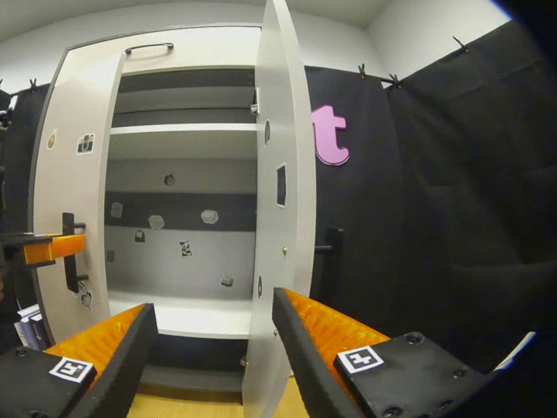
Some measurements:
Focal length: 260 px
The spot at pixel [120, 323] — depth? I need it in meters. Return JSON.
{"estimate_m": 0.097}
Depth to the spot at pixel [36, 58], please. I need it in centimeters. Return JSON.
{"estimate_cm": 72.3}
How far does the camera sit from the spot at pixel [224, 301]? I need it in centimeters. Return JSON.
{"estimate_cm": 61.3}
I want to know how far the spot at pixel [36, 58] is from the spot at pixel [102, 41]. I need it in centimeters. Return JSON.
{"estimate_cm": 132.5}
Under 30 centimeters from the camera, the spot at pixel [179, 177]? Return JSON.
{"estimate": false}
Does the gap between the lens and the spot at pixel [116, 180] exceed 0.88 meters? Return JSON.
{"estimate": false}
